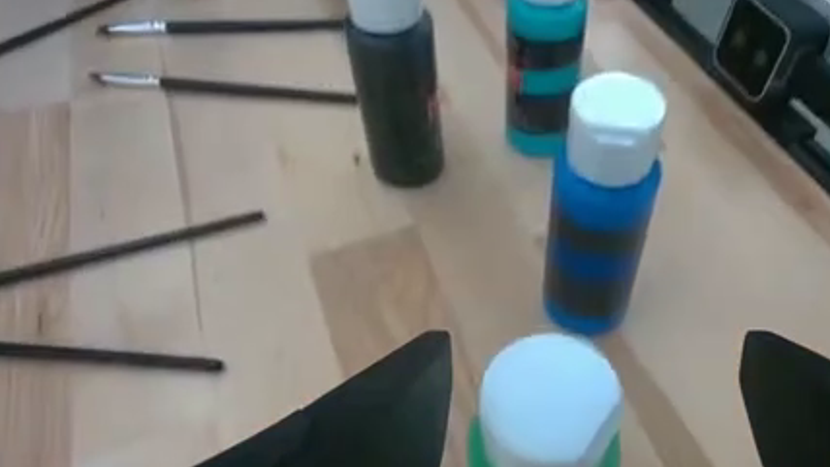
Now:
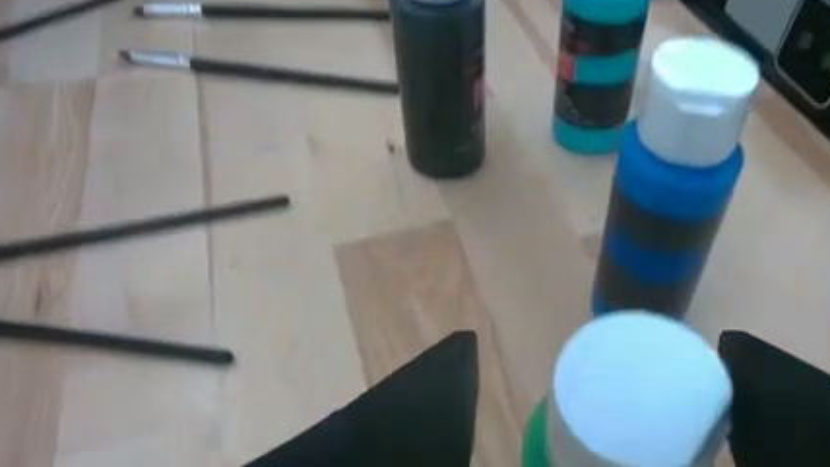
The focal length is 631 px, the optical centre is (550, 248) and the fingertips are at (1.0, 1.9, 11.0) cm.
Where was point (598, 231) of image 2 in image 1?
[545, 236]
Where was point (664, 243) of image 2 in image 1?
[597, 251]
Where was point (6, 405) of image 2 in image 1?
[22, 417]
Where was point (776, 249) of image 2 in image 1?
[711, 239]
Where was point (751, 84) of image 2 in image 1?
[660, 113]
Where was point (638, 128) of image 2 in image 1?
[567, 154]
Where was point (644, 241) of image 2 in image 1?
[581, 250]
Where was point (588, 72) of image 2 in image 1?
[533, 84]
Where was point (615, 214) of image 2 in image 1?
[555, 225]
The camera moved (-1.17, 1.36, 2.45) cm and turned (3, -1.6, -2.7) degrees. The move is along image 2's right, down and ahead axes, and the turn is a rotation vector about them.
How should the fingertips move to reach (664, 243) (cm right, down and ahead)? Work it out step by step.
Match in image 1: (597, 251)
Lens distortion: small
Without the rotation = (597, 251) rotated by (-3, 1.6, 2.7) degrees = (614, 287)
Shift in x = 614 − 664 = -50 px
Pixels from centre = 614 − 550 = 64 px
Depth = (focal length × move right − pixels from centre × move ahead) ÷ shift = (631 × (-1.17) − 64 × 2.45) ÷ (-50) = (-738.27 − 156.8) ÷ (-50) = -895.07 ÷ (-50) = 17.9 cm
Right of the camera = (x − centre x) × depth ÷ focal length = (664 − 550) × 17.9 ÷ 631 = 3.2 cm
Down from the camera = (y − centre y) × depth ÷ focal length = (243 − 248) × 17.9 ÷ 631 = -0.1 cm
From the fingertips = (right, down, depth) − fingertips = (3.2, -0.1, 17.9) − (1.0, 1.9, 11.0) = (2.2, -2.0, 6.9) cm
Is that point where the fingertips would close? no
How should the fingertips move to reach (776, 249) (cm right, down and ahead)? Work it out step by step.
Match in image 1: (711, 239)
Lens distortion: small
Without the rotation = (711, 239) rotated by (-3, 1.6, 2.7) degrees = (730, 280)
Shift in x = 730 − 776 = -46 px
Pixels from centre = 730 − 550 = 180 px
Depth = (focal length × move right − pixels from centre × move ahead) ÷ shift = (631 × (-1.17) − 180 × 2.45) ÷ (-46) = (-738.27 − 441) ÷ (-46) = -1179.27 ÷ (-46) = 25.6 cm
Right of the camera = (x − centre x) × depth ÷ focal length = (776 − 550) × 25.6 ÷ 631 = 9.2 cm
Down from the camera = (y − centre y) × depth ÷ focal length = (249 − 248) × 25.6 ÷ 631 = 0.0 cm
From the fingertips = (right, down, depth) − fingertips = (9.2, 0.0, 25.6) − (1.0, 1.9, 11.0) = (8.2, -1.9, 14.6) cm
Is that point where the fingertips would close? no
